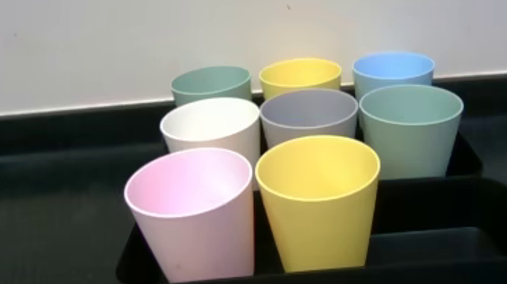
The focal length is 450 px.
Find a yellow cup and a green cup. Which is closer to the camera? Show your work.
Yellow cup: pixel (319, 169), depth ≈ 30.4 cm
Green cup: pixel (412, 113), depth ≈ 37.0 cm
Depths: 30.4 < 37.0
Answer: yellow cup
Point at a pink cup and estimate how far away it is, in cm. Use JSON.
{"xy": [190, 192], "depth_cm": 30.2}
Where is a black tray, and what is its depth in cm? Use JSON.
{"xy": [458, 237], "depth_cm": 33.4}
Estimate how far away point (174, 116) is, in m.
0.37
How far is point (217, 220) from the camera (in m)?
0.25
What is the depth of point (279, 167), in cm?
29.2
